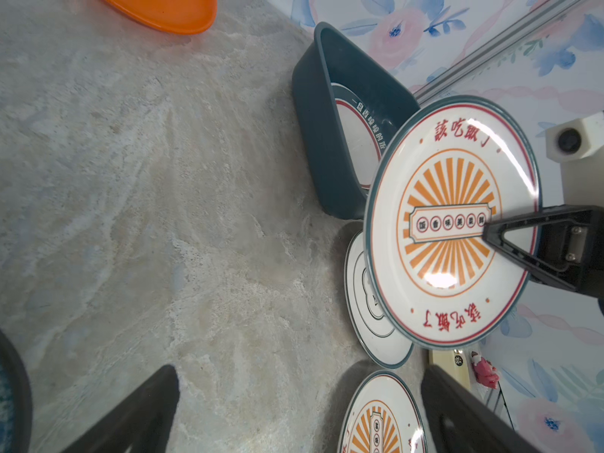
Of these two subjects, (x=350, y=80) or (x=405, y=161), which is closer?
(x=405, y=161)

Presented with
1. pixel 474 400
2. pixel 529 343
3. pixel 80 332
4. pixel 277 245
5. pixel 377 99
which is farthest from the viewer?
pixel 529 343

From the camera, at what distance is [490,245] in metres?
0.22

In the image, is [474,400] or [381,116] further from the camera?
[381,116]

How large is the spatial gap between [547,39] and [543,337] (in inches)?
24.84

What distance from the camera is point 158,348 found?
0.17 m

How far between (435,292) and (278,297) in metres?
0.14

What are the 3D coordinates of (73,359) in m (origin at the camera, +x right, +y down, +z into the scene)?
(-0.131, 0.072, 0.145)

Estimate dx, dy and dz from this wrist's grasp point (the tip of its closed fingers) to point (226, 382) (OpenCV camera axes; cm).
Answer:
(-6.0, 6.3, 10.3)

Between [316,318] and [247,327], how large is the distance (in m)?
0.09

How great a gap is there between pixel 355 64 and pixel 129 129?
34.3 centimetres

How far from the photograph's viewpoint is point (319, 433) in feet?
0.80

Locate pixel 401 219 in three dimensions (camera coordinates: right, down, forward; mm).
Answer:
(73, -5, 186)

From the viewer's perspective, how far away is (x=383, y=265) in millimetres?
171

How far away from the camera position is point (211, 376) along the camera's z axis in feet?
0.63

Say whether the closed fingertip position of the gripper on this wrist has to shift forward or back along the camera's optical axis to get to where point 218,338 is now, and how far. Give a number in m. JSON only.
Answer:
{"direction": "forward", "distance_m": 0.109}

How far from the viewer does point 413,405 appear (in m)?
0.34

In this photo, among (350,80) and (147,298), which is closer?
(147,298)

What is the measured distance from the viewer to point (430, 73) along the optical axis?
674 millimetres

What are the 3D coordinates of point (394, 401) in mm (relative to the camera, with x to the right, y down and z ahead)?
(118, 210, 320)

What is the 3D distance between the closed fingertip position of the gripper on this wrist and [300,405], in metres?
0.18

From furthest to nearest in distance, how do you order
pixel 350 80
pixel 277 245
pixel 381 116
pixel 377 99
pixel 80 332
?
pixel 381 116 → pixel 377 99 → pixel 350 80 → pixel 277 245 → pixel 80 332

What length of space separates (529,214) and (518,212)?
0.01 m

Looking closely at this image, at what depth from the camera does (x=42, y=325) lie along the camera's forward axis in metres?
0.14

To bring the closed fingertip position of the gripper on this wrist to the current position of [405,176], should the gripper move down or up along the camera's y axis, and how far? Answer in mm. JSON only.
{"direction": "up", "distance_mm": 86}

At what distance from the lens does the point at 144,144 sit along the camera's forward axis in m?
0.20

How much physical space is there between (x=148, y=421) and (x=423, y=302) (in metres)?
0.19
